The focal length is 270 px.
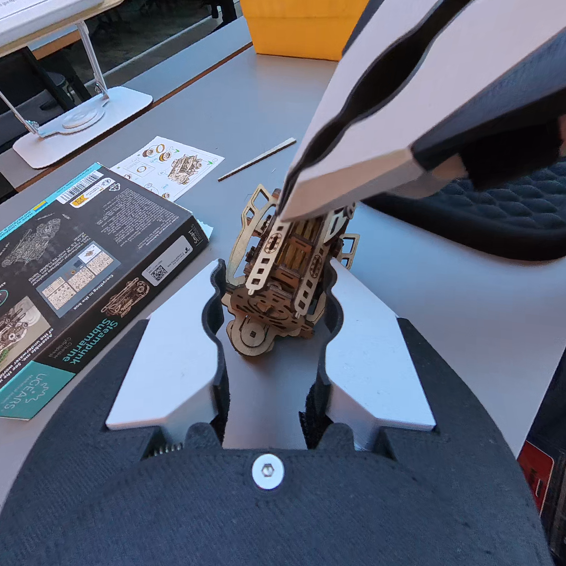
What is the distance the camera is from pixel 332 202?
10.7 cm

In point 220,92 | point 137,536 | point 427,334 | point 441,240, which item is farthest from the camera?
point 220,92

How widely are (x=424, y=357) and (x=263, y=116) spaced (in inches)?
15.26

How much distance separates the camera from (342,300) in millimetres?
101

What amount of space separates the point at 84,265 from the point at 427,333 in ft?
0.839

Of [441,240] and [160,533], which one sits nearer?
[160,533]

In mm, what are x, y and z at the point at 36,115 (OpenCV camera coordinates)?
(-984, -669, 1052)

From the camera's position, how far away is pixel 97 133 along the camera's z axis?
0.425m

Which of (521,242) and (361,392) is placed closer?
(361,392)

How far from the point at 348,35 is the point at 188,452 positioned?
1.691ft

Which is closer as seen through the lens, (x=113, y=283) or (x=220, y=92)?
(x=113, y=283)

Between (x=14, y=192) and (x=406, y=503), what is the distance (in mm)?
559

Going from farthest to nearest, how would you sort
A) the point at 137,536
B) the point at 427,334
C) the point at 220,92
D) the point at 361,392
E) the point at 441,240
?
the point at 220,92, the point at 441,240, the point at 427,334, the point at 361,392, the point at 137,536

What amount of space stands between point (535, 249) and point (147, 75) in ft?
2.302

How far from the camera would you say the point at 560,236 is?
0.179m

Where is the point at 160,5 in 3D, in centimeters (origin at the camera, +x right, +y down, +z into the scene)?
(-184.9, -416.3, 401.5)

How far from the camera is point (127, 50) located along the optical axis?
11.241 ft

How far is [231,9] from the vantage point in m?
1.967

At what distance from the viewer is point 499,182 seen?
0.093 meters

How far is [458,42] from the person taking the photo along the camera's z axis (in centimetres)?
7.4

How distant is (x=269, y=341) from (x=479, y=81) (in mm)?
145

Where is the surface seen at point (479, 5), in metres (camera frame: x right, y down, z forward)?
(0.051, -0.072, 0.072)

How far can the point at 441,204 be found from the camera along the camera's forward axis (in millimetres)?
207
